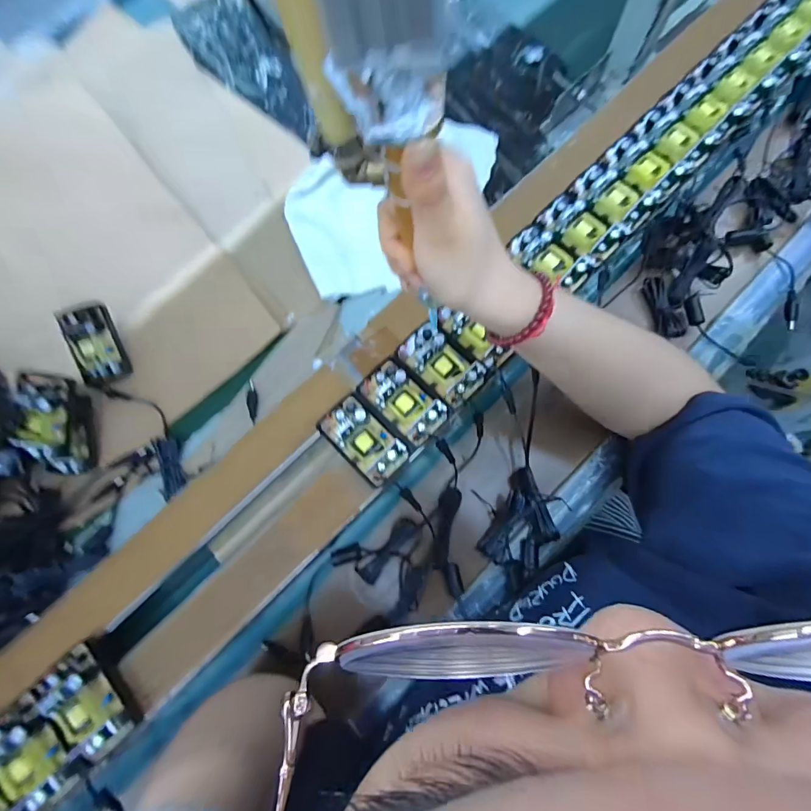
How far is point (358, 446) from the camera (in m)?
0.35
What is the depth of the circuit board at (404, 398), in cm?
36.7
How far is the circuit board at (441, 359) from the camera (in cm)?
37.6
